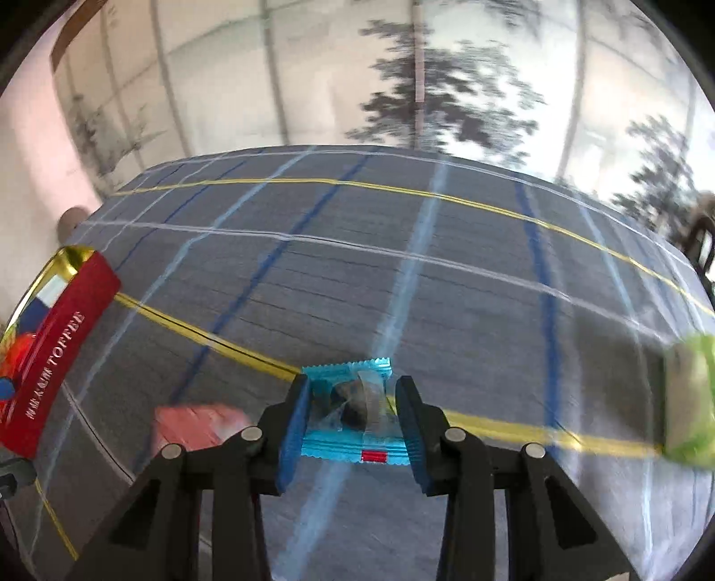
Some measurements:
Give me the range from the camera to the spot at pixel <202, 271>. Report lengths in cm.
20.5
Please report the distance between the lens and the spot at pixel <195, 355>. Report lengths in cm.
15.4
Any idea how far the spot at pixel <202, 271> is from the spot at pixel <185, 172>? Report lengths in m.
0.363
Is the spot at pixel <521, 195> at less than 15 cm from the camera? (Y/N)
N.
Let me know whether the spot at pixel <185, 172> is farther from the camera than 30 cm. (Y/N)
Y.
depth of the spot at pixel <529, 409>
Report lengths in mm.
118
